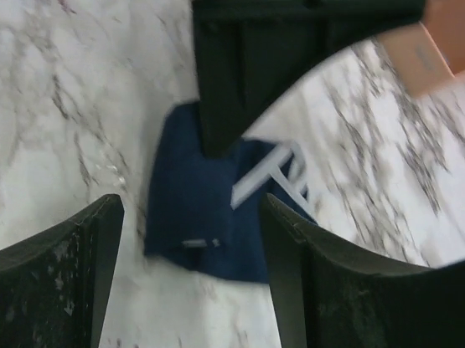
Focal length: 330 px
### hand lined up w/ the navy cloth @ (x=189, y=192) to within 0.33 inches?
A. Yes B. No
B.

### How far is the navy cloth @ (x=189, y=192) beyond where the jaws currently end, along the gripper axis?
1.9 centimeters

